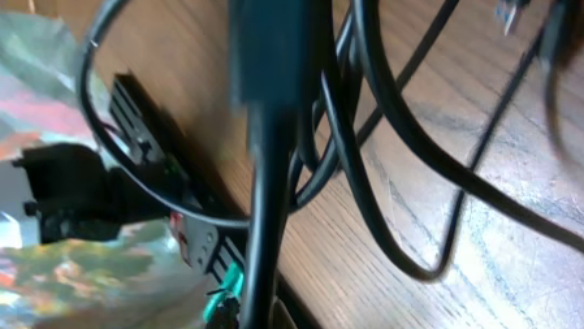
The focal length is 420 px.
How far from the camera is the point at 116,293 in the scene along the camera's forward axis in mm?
1509

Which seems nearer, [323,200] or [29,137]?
[323,200]

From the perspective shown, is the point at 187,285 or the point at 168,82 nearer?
the point at 168,82

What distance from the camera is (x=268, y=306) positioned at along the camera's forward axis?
0.08 m

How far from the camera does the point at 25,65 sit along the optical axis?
2.676 ft

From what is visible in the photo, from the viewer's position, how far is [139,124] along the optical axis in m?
0.49

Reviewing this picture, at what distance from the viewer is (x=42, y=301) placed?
4.240ft

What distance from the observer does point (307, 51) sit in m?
0.06

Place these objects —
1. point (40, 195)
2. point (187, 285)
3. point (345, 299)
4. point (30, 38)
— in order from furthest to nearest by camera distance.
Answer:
1. point (187, 285)
2. point (30, 38)
3. point (40, 195)
4. point (345, 299)

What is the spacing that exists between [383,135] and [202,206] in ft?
0.65

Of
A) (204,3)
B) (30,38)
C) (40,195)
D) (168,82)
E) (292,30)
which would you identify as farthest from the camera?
(30,38)

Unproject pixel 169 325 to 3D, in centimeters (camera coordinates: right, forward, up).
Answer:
(-49.2, 162.6, -65.1)

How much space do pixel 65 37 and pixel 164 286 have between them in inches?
43.87

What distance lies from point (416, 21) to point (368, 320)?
199 millimetres

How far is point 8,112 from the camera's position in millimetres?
852

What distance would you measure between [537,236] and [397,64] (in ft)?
0.40

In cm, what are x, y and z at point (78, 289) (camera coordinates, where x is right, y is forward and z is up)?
(-74.1, 137.0, -43.4)

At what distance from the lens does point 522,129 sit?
22.4 centimetres

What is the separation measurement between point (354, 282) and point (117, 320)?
1.50m

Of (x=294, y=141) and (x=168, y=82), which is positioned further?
(x=168, y=82)

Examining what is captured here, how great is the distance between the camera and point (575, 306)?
0.21 meters

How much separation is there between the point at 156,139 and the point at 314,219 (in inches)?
8.74

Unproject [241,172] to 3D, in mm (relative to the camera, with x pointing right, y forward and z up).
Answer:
(-48, 394, -8)
